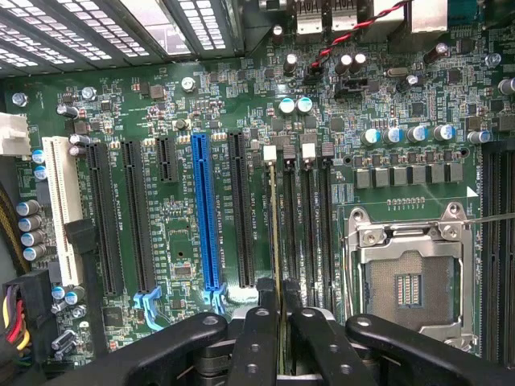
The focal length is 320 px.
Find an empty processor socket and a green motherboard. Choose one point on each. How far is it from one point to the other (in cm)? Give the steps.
Empty processor socket: at (409, 282), depth: about 18.8 cm
Green motherboard: at (162, 104), depth: about 18.4 cm
Gap in the image plane: about 18.0 cm
Depth gap = 18.8 - 18.4 = 0.4 cm
Straight-line distance = sqrt(gap in the image plane^2 + depth gap^2) = sqrt(18.0^2 + 0.4^2) = 18.0 cm
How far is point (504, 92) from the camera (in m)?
0.18
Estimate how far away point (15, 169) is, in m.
0.19
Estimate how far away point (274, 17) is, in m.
0.17
